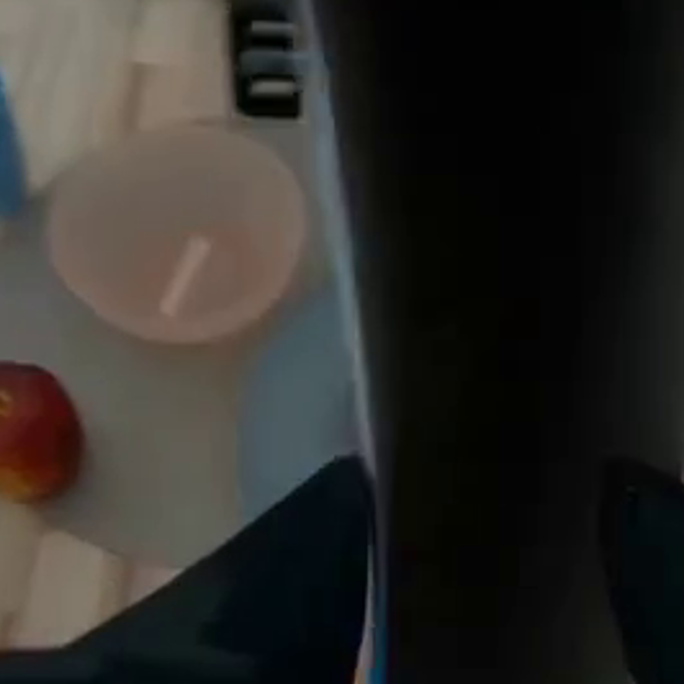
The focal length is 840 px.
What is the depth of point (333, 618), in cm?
8.2
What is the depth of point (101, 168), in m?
0.598
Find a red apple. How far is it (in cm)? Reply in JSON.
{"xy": [14, 430], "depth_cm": 47.6}
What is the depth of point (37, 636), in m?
0.501
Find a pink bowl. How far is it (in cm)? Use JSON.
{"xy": [178, 212], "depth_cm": 63.4}
